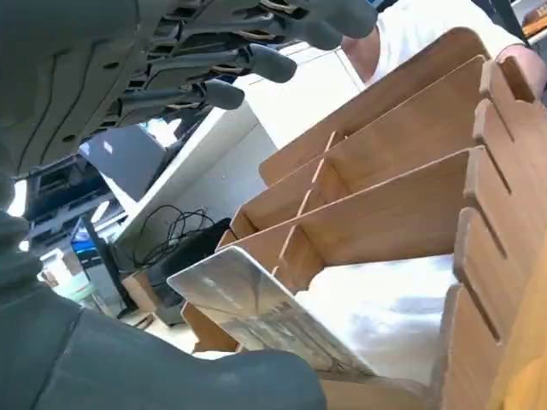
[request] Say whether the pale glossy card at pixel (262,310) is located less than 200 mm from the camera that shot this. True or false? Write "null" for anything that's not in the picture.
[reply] True.
